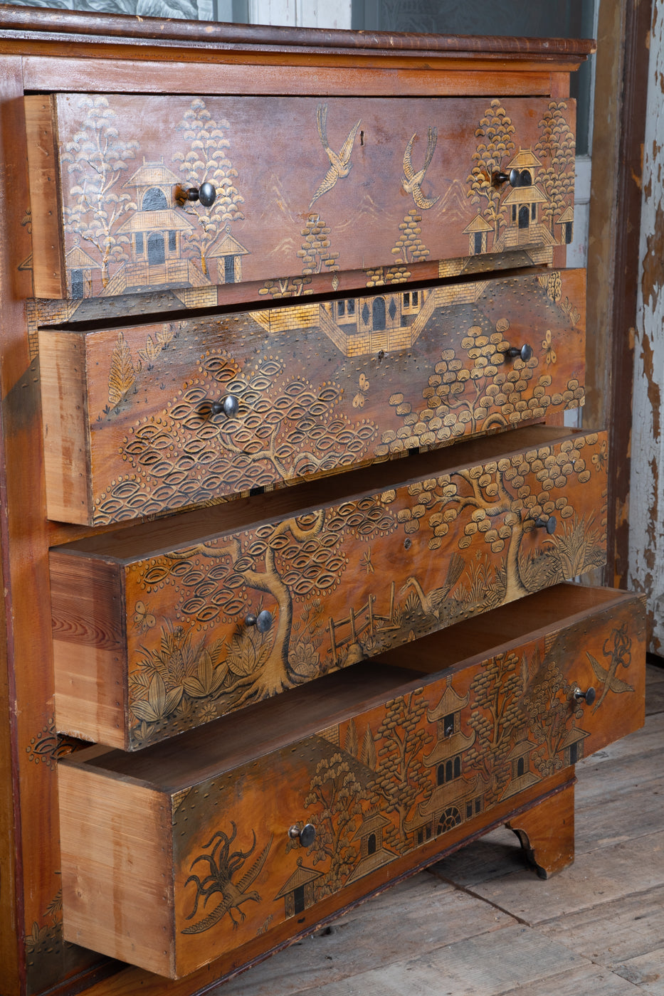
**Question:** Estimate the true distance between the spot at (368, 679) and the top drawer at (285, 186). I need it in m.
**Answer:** roughly 0.93m

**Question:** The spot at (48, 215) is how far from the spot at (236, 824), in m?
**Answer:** roughly 0.86m

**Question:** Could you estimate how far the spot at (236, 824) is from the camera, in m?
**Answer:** roughly 2.49m

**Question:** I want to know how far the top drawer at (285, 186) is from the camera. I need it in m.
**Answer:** roughly 2.50m

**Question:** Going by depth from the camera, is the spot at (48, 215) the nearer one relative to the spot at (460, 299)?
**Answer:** yes

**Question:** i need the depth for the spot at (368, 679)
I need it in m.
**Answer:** roughly 3.05m

